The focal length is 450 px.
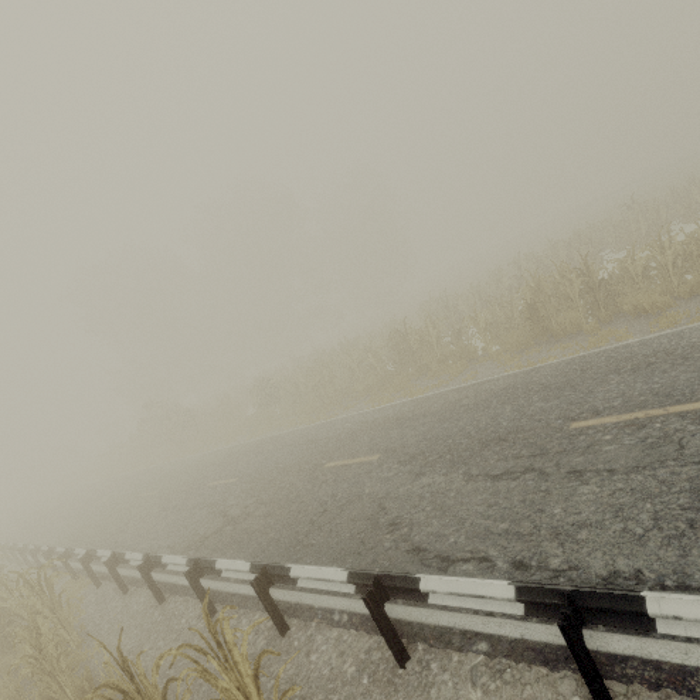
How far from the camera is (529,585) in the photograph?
11.4 feet

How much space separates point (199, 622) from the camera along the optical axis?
24.2 ft

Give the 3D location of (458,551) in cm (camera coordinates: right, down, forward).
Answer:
(134, 250, 552)

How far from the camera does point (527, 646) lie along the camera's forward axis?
397 cm

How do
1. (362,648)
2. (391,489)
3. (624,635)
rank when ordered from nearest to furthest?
(624,635)
(362,648)
(391,489)

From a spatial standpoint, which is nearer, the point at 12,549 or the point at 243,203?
the point at 12,549

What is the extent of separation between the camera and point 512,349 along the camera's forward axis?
13.2 m

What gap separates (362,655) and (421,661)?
80 centimetres

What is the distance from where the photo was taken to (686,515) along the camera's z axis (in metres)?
4.33

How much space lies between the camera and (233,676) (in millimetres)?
4101

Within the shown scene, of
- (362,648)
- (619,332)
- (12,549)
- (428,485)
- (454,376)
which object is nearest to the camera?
(362,648)

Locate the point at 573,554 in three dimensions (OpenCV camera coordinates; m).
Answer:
(2.30, 2.11, 4.59)

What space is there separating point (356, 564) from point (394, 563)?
69cm

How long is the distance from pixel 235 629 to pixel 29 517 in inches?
1330

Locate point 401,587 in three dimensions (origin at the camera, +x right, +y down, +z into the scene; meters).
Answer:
(0.52, 2.36, 4.45)

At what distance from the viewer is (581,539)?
4719mm

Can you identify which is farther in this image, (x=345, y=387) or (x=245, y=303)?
(x=245, y=303)
